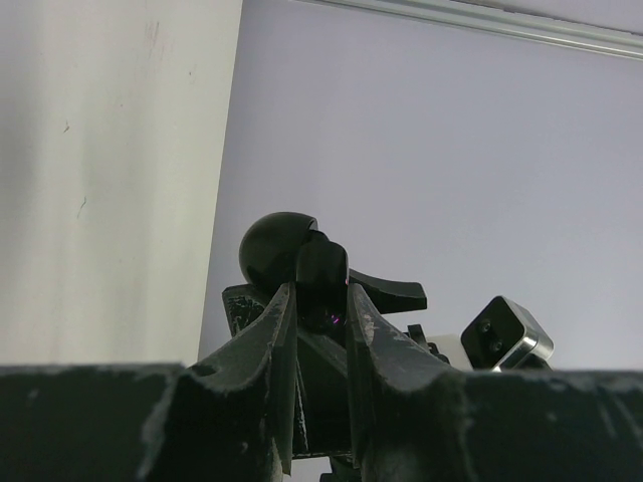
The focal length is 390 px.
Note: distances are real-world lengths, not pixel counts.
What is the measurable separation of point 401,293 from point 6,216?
23.9 cm

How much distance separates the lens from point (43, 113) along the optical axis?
0.234 metres

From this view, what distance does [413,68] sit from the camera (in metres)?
0.688

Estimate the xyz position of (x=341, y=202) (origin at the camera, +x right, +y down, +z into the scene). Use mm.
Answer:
(25, -69, 714)

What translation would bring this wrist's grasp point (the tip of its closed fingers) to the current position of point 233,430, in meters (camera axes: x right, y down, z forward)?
(-0.010, 0.005, -0.099)

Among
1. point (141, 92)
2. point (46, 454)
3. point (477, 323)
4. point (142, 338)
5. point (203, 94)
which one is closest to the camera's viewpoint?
point (46, 454)

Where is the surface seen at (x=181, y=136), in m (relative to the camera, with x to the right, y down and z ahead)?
(-0.170, -0.121, 0.453)

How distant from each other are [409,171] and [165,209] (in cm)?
43.4

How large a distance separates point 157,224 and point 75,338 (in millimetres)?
155

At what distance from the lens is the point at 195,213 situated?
554 mm

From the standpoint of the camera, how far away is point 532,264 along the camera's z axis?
725 millimetres

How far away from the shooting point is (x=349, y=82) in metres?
0.691

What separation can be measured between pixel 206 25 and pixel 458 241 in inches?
20.92

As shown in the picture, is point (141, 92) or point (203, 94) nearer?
point (141, 92)

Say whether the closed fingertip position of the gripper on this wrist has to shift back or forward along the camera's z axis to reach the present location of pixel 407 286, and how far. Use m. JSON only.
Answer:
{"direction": "forward", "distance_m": 0.123}

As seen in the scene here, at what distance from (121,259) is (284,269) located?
10.38 inches

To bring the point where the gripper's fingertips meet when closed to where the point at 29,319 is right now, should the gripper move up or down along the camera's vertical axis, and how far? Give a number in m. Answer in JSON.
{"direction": "down", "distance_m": 0.032}

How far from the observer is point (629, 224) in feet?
2.352

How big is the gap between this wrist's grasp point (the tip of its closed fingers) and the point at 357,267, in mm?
583

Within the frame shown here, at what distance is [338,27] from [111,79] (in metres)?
0.493

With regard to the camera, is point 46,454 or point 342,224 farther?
point 342,224

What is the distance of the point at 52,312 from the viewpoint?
10.71 inches

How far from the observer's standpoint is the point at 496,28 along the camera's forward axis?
2.186ft

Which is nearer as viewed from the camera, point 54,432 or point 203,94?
point 54,432

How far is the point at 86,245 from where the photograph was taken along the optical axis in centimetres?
30.0

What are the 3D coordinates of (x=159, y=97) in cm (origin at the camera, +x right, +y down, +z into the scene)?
(-16.5, -13.9, 38.1)

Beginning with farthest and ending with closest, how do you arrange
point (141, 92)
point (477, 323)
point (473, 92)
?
point (473, 92) → point (141, 92) → point (477, 323)
